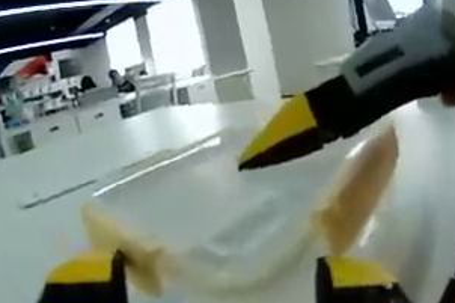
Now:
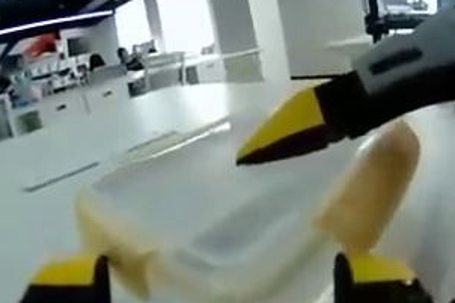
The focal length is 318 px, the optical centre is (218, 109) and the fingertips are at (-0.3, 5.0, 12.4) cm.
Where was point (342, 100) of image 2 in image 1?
[332, 103]
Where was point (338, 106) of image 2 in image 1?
[328, 109]
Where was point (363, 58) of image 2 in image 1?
[349, 61]
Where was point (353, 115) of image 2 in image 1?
[343, 117]
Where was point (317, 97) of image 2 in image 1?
[308, 101]
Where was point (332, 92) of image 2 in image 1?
[322, 95]
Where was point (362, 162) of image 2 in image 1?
[352, 162]
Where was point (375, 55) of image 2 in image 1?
[360, 57]
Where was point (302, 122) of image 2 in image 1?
[296, 126]
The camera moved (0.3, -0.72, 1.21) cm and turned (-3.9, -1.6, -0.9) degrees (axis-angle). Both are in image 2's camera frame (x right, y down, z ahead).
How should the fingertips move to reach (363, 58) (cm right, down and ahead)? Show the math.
Same point in image 1: (349, 61)
Lens distortion: too large to triangulate
Depth by eye ~ 13.9 cm
Right of the camera ~ 7.0 cm
Down from the camera ~ -2.5 cm
From the fingertips = (right, down, depth) - fingertips = (7.0, -2.5, 13.9) - (-0.3, 5.0, 12.4) = (7.3, -7.5, 1.5) cm
Between the fingers? no
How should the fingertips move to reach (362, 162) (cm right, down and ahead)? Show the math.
Same point in image 1: (352, 162)
Lens distortion: significant, but it mostly cancels in the depth
Without the rotation = (352, 162) rotated by (3.9, 1.6, 0.9) degrees = (361, 143)
Shift in y = 143 - 162 = -19 px
Pixels from centre = 143 - 109 = 34 px
Depth = (focal length * move down - pixels from centre * move ahead) / shift = (318 * (-0.72) - 34 * 1.21) / (-19) = (-228.96 - 41.14) / (-19) = -270.1 / (-19) = 14.2 cm
Right of the camera ~ 7.0 cm
Down from the camera ~ 2.6 cm
From the fingertips = (right, down, depth) - fingertips = (7.0, 2.6, 14.2) - (-0.3, 5.0, 12.4) = (7.3, -2.4, 1.8) cm
Between the fingers? no
